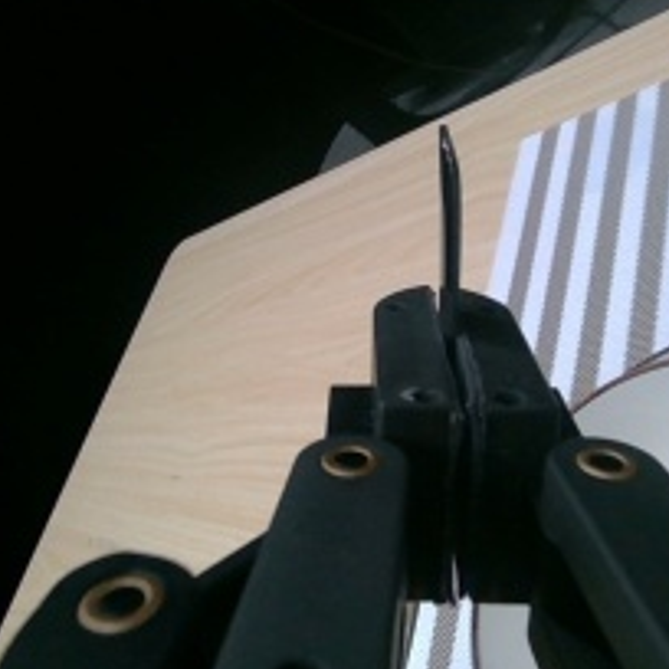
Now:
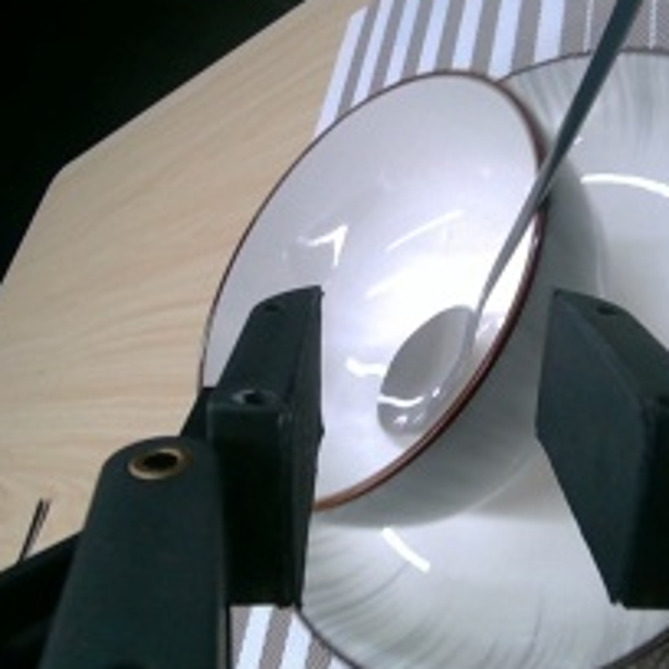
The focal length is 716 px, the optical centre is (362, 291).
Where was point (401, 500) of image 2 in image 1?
out of view
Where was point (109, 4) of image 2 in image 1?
[212, 54]
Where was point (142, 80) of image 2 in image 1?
[241, 127]
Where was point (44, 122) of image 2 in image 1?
[147, 171]
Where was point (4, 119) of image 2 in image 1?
[111, 168]
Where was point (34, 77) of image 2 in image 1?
[139, 126]
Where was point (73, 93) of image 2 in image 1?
[175, 141]
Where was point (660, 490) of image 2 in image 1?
on the gripper
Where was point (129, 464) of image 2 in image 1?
on the gripper
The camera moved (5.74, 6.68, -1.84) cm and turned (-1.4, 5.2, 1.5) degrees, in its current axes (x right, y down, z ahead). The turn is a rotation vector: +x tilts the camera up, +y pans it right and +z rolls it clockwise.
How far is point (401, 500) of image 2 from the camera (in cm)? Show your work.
Same point in image 1: out of view, so can't triangulate
Depth by eye ≈ 14.2 cm
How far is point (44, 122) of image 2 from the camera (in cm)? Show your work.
Same point in image 1: (147, 171)
Lens distortion: small
Without the rotation = (147, 171) rotated by (1.4, -5.2, -1.5) degrees = (69, 155)
Shift in y = 155 - 122 = 33 px
Pixels from centre = 155 - 291 = -136 px
Depth = (focal length × move down - pixels from centre × move ahead) / shift = (716 × 6.68 - (-136) × (-1.84)) / 33 = (4782.88 - 250.24) / 33 = 4532.64 / 33 = 137.4 cm
